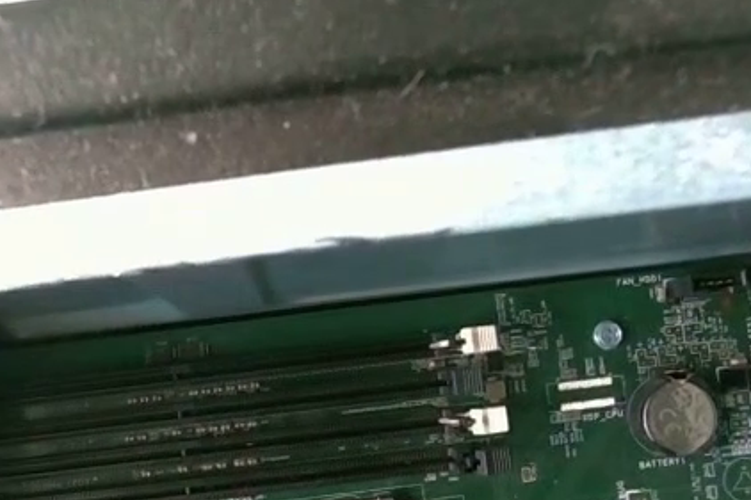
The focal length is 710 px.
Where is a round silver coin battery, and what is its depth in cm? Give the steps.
Position in the image: (670, 415)
Edges: (641, 414), (717, 420)
Size in pixels = sqrt((717 - 641)^2 + (420 - 414)^2) = 76 px
Physical size ≈ 2.1 cm
Distance from the camera = focal length * physical size / size in pixels = 710 * 2.1 / 76 = 19.6 cm
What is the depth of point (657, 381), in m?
0.188
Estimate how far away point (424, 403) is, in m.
0.190
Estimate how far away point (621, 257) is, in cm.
18.4
